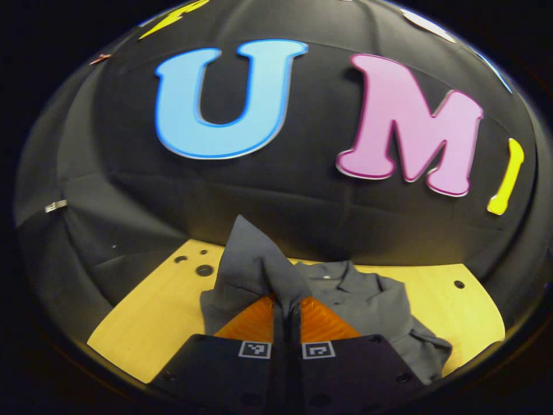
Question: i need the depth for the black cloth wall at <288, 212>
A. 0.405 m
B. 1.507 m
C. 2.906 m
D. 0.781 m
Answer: A

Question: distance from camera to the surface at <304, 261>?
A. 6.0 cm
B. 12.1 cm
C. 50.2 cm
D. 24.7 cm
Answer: C

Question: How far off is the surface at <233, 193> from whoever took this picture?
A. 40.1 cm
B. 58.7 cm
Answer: A

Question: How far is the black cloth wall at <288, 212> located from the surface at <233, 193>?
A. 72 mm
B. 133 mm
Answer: B

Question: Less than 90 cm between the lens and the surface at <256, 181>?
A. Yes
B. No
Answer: A

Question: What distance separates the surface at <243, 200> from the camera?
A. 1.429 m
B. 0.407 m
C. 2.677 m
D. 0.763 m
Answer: B

